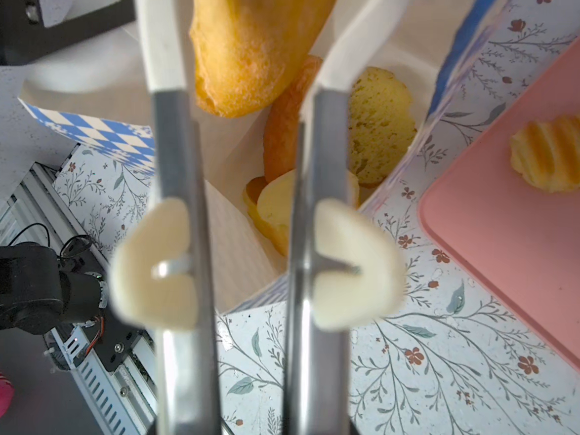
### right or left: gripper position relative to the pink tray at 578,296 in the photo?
Left

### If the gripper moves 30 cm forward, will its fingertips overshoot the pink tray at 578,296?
Yes

